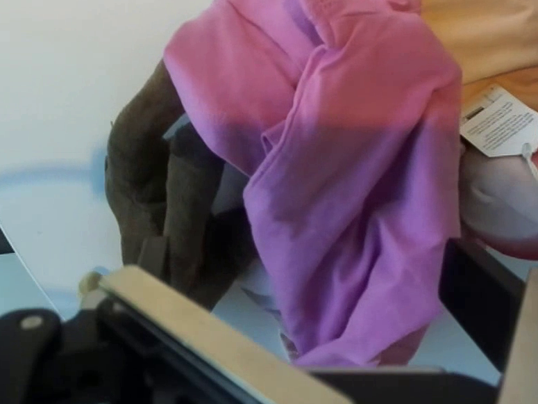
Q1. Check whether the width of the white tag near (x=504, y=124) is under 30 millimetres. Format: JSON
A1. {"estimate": false}

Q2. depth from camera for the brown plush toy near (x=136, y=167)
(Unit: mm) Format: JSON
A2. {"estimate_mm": 270}

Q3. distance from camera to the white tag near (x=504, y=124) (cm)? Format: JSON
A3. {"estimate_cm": 26.7}

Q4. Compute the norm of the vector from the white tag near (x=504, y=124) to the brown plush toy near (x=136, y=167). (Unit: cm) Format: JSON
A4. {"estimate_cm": 19.5}

